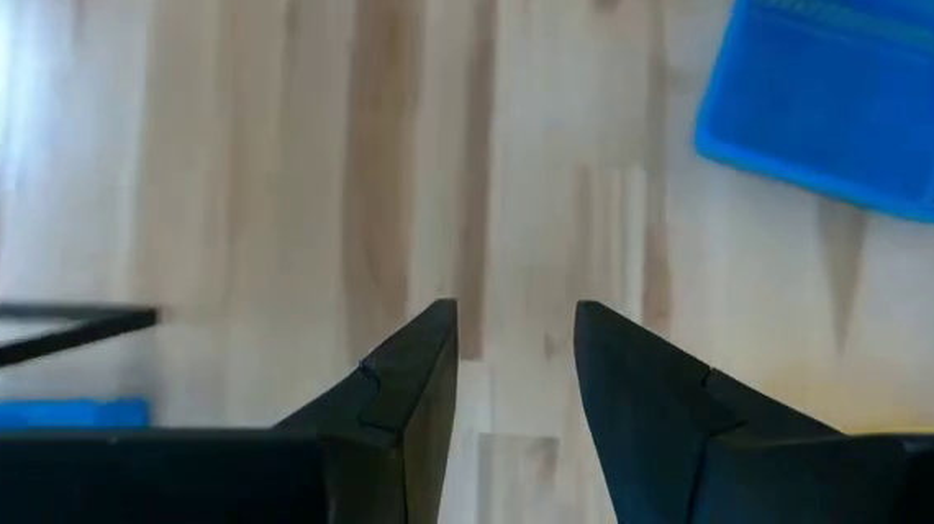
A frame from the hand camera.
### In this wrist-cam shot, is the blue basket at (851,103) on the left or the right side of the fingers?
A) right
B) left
A

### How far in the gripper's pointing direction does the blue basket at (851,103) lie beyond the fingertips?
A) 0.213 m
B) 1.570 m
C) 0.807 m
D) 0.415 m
A

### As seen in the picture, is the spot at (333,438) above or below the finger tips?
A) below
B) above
A

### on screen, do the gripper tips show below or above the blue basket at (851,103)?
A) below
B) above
A

